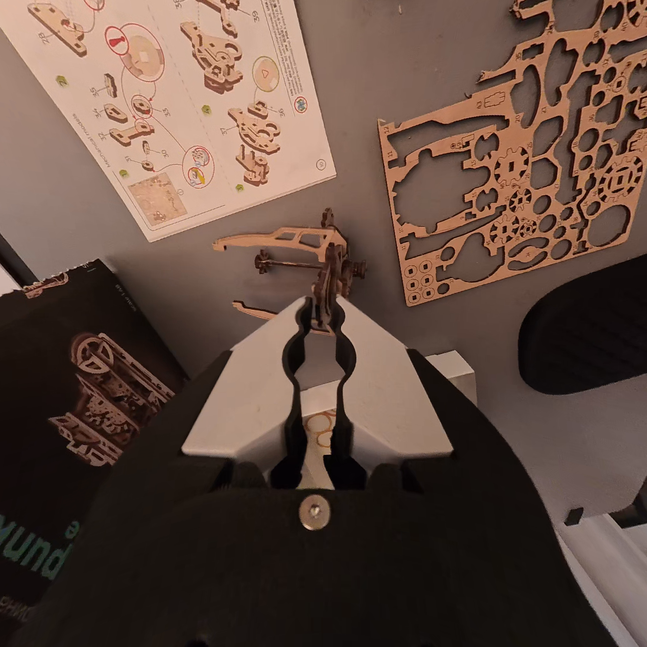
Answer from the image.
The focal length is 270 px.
Query: Could you tell me how far apart the booklet at pixel (196, 105) and the little wooden model at pixel (330, 275) really are?
A) 12.8 centimetres
B) 27.3 centimetres
C) 18.7 centimetres
Result: A
Query: How far off is the punched-out sheet at pixel (507, 196) from whoever took this picture?
A) 11.1 centimetres
B) 19.4 centimetres
C) 33.9 centimetres
Result: B
Query: Quick one: depth of the point at (329, 83)?
A) 16.1 centimetres
B) 7.4 centimetres
Result: A
Query: When you look at this picture and think about how far things are from the camera, which would you say is nearer, the booklet at pixel (196, 105) or the point at (385, 219)?
A) the point at (385, 219)
B) the booklet at pixel (196, 105)
Result: B
Query: Say the depth of the point at (101, 345).
A) 34.4 centimetres
B) 69.1 centimetres
C) 17.1 centimetres
Result: C
Query: Which of the little wooden model at pixel (330, 275) and the point at (558, 251) is at the greater distance from the camera?
A) the point at (558, 251)
B) the little wooden model at pixel (330, 275)
Result: A
Query: In this picture, how far from the camera is the grey table at pixel (367, 105)?
A) 64.1 centimetres
B) 16.7 centimetres
C) 32.7 centimetres
D) 8.5 centimetres
Result: B
